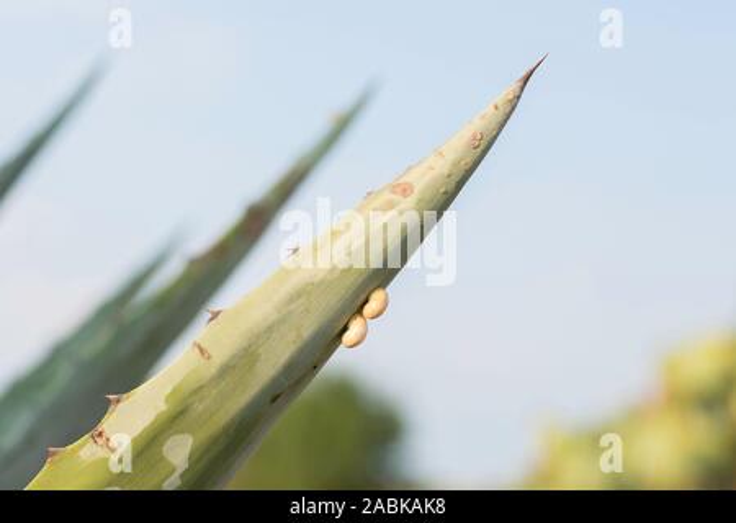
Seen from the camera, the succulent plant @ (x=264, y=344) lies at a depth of 81 cm.
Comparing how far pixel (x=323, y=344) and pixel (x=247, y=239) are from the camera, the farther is pixel (x=247, y=239).
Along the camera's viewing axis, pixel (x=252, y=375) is 81 cm out.
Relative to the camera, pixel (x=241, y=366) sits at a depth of 81 cm.
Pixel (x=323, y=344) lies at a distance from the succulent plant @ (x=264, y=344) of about 3 cm.
